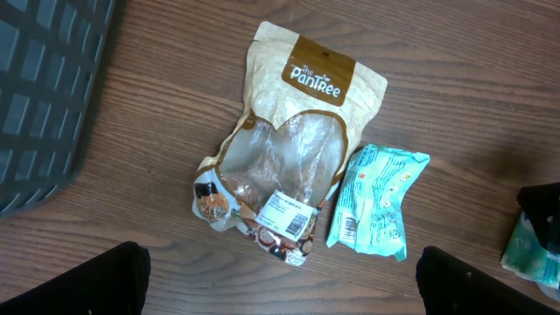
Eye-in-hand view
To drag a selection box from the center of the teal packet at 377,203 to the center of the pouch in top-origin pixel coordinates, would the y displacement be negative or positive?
Negative.

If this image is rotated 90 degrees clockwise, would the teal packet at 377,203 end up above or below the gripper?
Below.

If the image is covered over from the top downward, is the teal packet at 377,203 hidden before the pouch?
No.

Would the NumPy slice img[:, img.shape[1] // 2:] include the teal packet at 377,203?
Yes.

